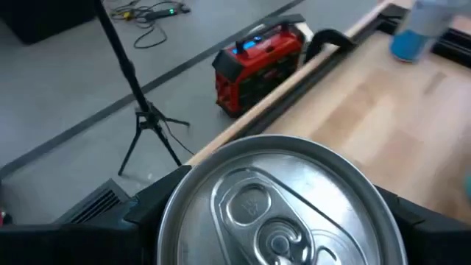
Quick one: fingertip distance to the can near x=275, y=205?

roughly 4.3 cm

